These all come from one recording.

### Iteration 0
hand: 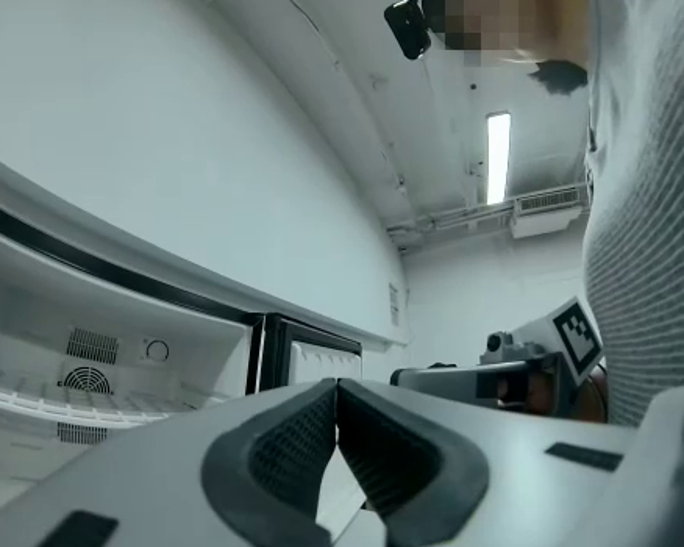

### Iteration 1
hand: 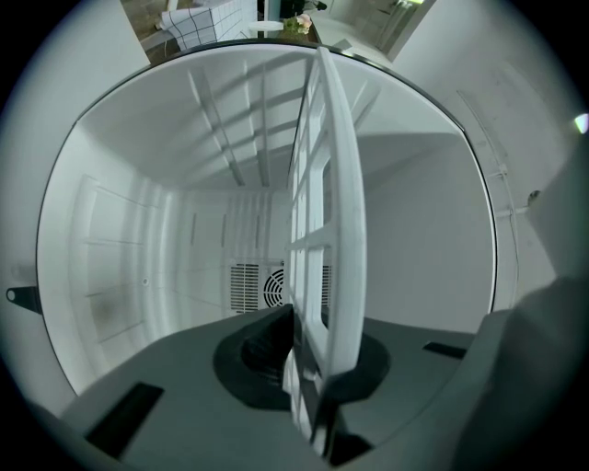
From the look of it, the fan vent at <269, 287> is 22cm from the camera.
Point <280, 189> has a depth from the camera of 23cm.
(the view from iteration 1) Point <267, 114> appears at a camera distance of 10cm.
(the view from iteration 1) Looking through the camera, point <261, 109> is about 9cm away.
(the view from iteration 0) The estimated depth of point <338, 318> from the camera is 178cm.
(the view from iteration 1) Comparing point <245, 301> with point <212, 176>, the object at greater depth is point <245, 301>.
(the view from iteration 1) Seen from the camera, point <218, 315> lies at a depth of 21cm.
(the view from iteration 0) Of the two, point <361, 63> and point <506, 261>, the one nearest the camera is point <361, 63>.
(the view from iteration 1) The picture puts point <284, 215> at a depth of 24cm.
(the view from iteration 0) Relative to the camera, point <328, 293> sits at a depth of 174cm.
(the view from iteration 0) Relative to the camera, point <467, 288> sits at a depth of 330cm.
